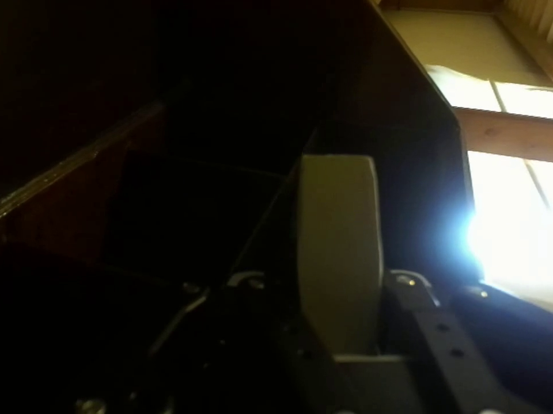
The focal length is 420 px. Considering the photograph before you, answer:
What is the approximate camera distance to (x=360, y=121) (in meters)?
0.373

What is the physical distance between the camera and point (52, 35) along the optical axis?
24.4cm

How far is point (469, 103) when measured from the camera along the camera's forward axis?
114.6 centimetres

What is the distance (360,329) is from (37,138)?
0.739ft

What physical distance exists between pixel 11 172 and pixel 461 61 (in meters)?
1.601

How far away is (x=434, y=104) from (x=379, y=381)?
0.302m

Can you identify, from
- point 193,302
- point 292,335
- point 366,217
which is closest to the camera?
point 292,335

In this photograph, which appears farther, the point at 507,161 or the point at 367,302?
the point at 507,161

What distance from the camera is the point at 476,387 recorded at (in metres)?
0.081

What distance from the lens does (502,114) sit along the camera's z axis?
81.3cm

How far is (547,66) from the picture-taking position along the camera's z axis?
1.328 meters

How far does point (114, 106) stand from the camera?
1.041 feet

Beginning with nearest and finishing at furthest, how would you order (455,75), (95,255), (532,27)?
(95,255) → (455,75) → (532,27)

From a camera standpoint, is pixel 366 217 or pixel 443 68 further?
pixel 443 68

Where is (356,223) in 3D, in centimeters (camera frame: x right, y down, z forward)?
(2.6, 0.5, 14.1)

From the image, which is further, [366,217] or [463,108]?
[463,108]

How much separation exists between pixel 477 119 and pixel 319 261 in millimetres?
799

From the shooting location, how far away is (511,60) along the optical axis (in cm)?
160.6

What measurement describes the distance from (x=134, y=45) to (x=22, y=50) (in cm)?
10.8

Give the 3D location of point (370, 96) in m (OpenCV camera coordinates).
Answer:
(0.077, -0.092, 0.359)

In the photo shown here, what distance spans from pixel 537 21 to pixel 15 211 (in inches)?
75.39

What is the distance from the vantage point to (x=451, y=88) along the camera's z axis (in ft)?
4.118

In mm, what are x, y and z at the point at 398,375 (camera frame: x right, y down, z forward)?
(26, 37, 93)
